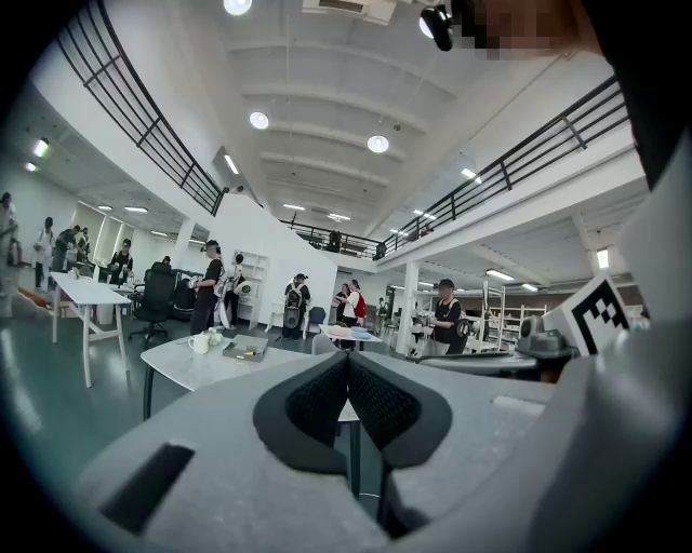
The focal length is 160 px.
Distance of the point located at (245, 347) from the lens?
I'd say 3.1 feet.

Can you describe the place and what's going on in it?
This is a large, bright indoor workspace with a high white ceiling and upper walkways lined with black railings. Several people are standing around white tables, some of them wearing gear on their heads or bodies. The grey jaws of a gripper fill the foreground.

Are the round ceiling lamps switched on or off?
The round ceiling lamps are switched on.

For this photo, is the spot at (282, 186) or the spot at (305, 147) closer to the camera?
I'd say the spot at (305, 147).

How far would I have to move to get from the point located at (245, 347) to the spot at (264, 189) in a straight line?
Just about 27.0 feet.

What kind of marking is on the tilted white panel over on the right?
A black and white blocky square pattern

Say the depth of the spot at (282, 193).
Depth: 26.1 feet.

